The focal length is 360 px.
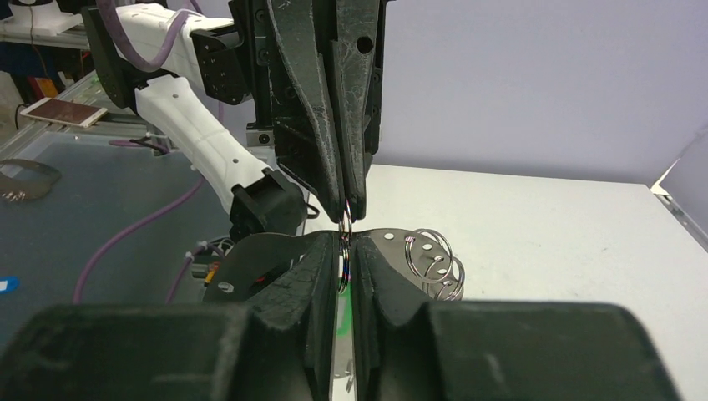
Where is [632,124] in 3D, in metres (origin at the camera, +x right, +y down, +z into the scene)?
(0.537, -0.145, 0.684)

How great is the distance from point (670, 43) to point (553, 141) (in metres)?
0.225

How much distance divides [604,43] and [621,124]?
0.183 metres

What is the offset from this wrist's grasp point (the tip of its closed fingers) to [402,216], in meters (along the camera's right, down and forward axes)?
(0.090, 0.011, 0.478)

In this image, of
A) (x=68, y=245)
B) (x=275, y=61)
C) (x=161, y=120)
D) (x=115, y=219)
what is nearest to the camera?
(x=275, y=61)

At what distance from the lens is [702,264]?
1.981 ft

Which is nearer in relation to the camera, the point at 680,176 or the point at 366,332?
the point at 366,332

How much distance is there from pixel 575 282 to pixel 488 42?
15.93 inches

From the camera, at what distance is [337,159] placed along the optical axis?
0.481 feet

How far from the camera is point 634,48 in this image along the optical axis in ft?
1.933

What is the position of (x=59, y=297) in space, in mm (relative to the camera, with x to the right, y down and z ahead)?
(-373, 125, 458)

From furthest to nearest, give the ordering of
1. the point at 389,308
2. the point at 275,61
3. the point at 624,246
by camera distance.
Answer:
the point at 624,246 > the point at 275,61 > the point at 389,308

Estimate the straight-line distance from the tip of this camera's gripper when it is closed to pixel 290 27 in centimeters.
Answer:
9.8

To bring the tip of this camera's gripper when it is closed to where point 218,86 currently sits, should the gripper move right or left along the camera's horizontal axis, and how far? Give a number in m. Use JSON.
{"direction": "left", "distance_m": 0.113}

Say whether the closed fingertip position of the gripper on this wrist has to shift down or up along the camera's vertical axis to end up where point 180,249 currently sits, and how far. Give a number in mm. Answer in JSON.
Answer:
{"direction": "down", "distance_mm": 54}

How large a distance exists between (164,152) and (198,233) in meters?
0.235

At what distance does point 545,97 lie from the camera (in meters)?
0.651

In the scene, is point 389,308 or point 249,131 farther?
point 249,131

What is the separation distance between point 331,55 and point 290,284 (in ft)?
0.371

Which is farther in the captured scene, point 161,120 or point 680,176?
point 680,176

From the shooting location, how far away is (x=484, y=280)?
539 millimetres

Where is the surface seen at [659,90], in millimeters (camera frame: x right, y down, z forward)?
(550, -195, 638)

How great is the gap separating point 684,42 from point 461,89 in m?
0.353

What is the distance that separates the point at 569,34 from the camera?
1.892 ft

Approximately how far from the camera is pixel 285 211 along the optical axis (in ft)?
1.417

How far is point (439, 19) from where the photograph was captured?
56.6 centimetres

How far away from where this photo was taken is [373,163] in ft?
2.494
